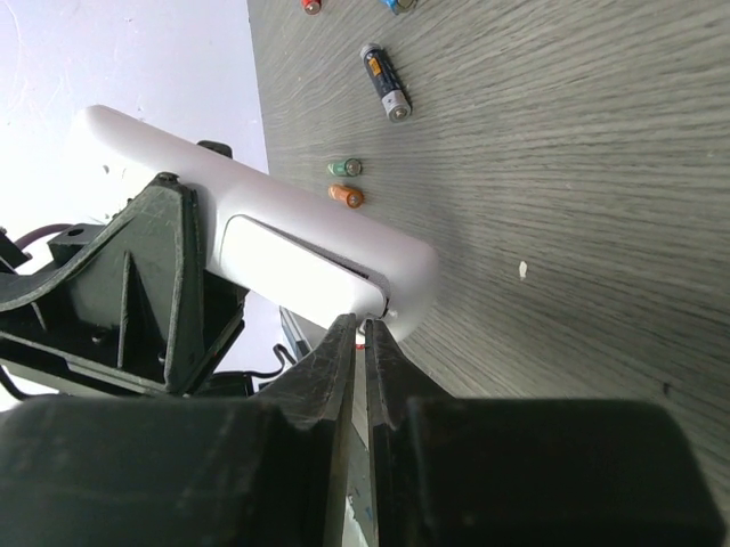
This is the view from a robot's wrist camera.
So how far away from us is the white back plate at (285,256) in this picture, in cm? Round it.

Around 15 cm.

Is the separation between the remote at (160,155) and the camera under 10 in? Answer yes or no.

Yes.

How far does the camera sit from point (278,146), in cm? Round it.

Around 53 cm.

